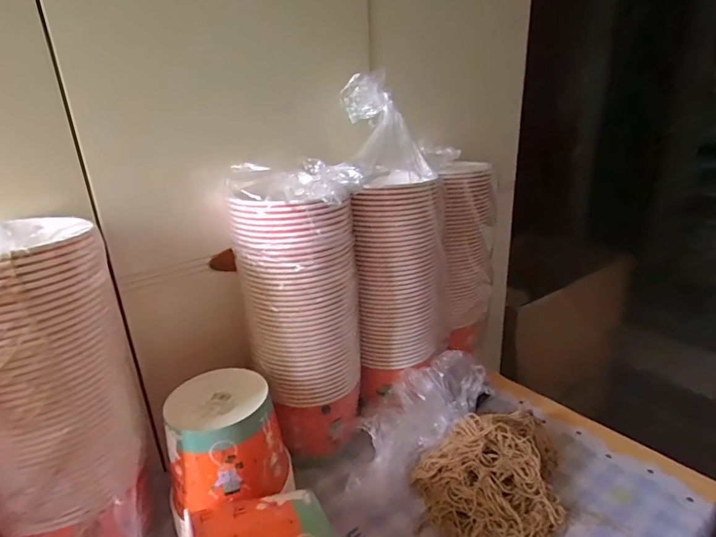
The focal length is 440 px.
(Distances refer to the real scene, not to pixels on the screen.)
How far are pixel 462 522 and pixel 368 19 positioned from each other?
0.775 m

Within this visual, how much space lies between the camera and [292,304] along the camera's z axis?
587 millimetres

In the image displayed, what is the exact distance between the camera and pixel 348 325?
63.9cm

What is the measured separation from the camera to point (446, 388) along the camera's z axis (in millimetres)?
692

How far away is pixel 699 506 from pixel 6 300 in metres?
0.896

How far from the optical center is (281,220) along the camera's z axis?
1.785 ft

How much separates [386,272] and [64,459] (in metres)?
0.461

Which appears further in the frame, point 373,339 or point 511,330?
point 511,330

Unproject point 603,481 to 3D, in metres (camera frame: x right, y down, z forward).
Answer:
(0.376, 0.326, 0.665)

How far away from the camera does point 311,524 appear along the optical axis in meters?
0.463

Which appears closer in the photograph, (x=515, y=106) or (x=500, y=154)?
(x=515, y=106)

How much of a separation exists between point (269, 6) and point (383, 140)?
358 millimetres

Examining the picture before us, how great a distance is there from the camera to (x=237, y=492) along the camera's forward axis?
529 millimetres

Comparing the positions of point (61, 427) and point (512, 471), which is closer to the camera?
point (61, 427)

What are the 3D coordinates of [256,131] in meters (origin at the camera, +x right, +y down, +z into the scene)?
(-0.195, -0.264, 0.841)

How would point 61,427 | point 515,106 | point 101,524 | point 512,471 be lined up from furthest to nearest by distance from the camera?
point 515,106 > point 512,471 > point 101,524 > point 61,427

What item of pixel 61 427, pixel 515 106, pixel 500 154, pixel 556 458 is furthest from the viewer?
pixel 500 154

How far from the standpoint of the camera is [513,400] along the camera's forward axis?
857mm

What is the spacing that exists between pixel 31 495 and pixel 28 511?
0.85 inches

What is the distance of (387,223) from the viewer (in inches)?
25.69

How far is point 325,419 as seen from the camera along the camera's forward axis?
68.2cm

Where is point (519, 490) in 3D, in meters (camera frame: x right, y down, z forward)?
(0.223, 0.306, 0.600)

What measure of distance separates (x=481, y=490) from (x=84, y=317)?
0.529 meters
